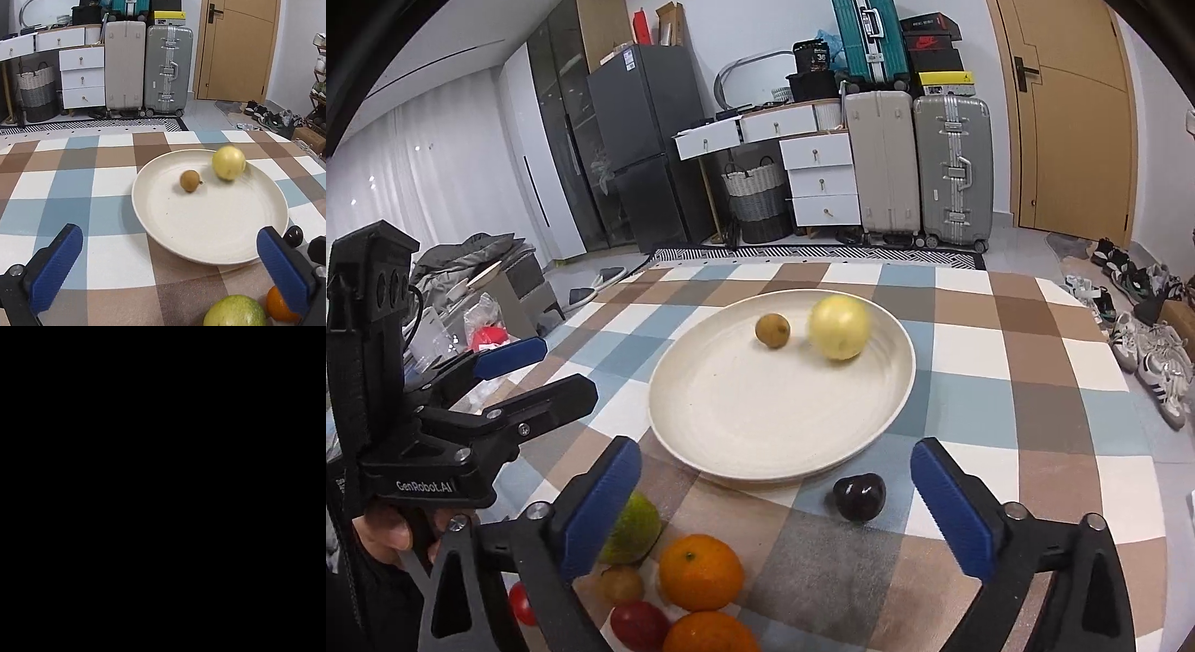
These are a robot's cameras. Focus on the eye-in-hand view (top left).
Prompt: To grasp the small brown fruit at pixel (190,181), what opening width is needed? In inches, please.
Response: 1.1 inches

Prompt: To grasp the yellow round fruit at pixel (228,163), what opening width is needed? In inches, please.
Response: 2.0 inches

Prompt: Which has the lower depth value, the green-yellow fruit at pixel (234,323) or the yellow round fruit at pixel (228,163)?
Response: the green-yellow fruit

